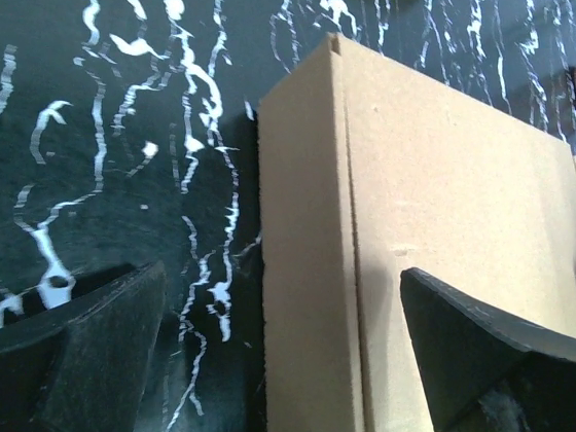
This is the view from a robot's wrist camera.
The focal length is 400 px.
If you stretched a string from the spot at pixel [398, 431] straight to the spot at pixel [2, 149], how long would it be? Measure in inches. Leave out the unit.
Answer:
7
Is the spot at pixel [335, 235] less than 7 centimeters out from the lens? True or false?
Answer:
False.
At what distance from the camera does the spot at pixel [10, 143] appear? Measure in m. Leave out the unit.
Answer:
0.15
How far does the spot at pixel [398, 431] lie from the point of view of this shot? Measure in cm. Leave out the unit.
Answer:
15
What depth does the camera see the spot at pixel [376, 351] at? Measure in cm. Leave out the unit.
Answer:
15
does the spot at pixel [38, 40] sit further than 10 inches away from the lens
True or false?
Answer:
False.
